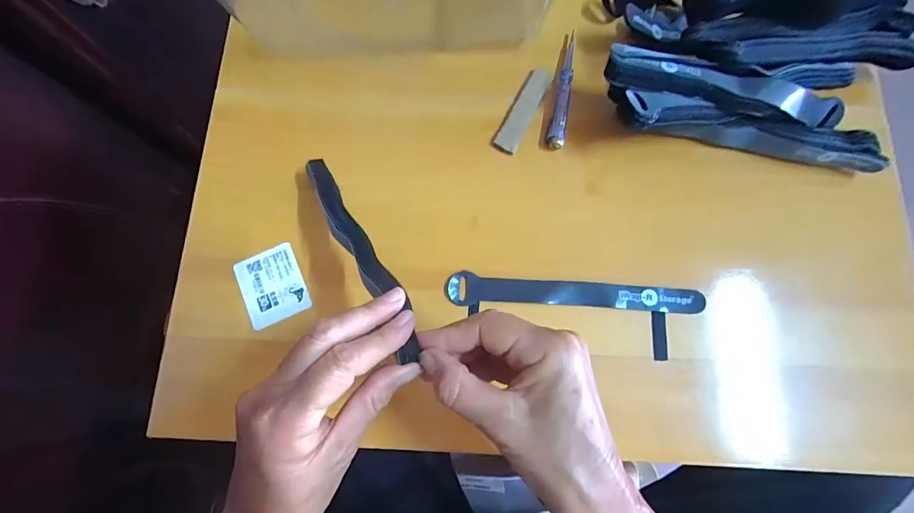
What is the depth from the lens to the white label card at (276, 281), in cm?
33.7
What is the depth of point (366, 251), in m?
0.276
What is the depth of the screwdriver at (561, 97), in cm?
36.1
